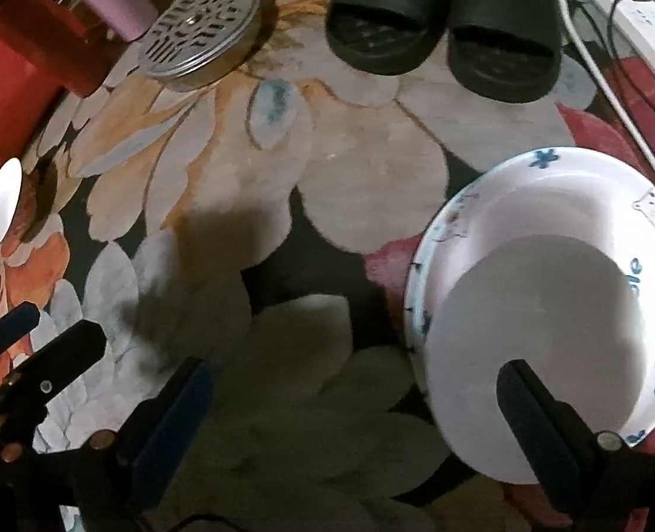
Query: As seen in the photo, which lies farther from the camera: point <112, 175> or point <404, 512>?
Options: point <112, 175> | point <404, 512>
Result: point <112, 175>
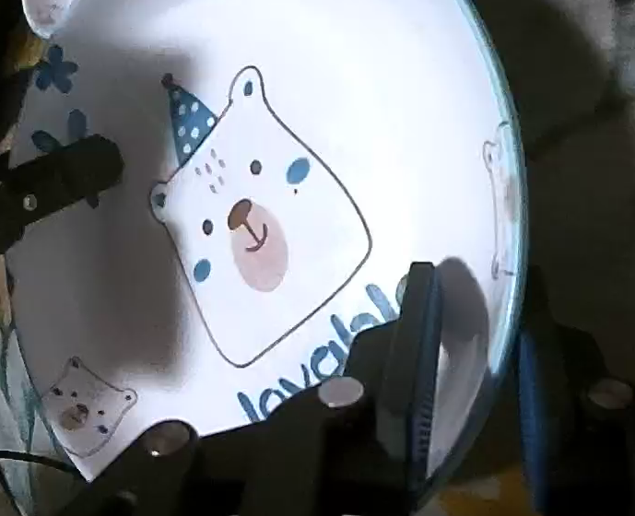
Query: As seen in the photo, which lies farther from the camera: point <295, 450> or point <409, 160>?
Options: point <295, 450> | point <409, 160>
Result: point <409, 160>
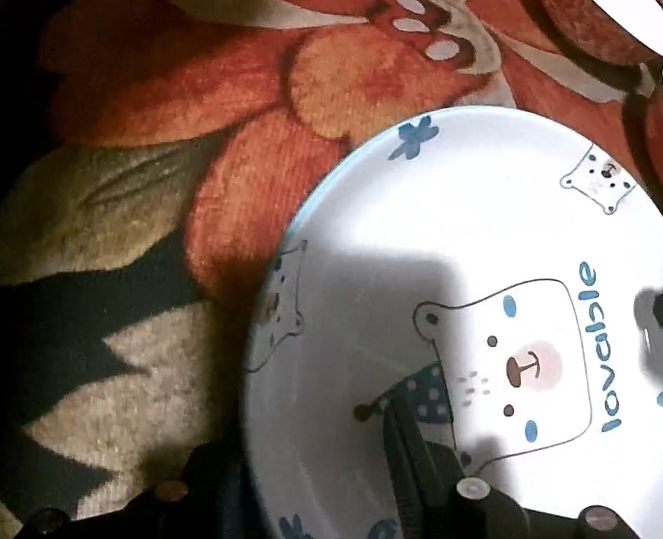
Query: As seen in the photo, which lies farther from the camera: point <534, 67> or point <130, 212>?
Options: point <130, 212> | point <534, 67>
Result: point <534, 67>
